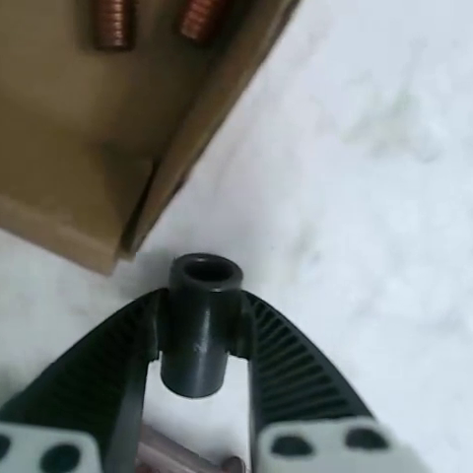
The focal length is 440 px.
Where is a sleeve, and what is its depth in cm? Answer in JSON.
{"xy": [201, 341], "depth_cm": 11.4}
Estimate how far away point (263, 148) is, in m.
0.106
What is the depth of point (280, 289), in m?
0.124
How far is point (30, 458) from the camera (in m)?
0.069
